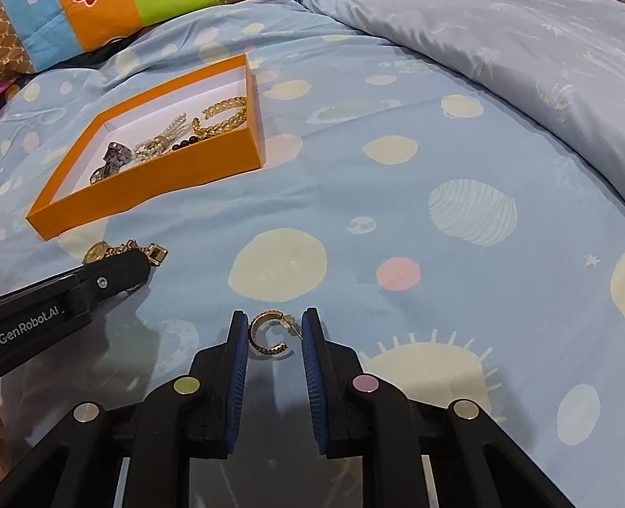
depth at pixel (330, 464): 10 cm
sensor-to-pixel (87, 377) distance: 13 cm
pixel (7, 375) range from camera: 14 cm
sensor-to-pixel (69, 139) distance: 38 cm
pixel (484, 382) camera range: 10 cm
camera depth of pixel (546, 352): 10 cm
measured depth of pixel (129, 366): 13 cm
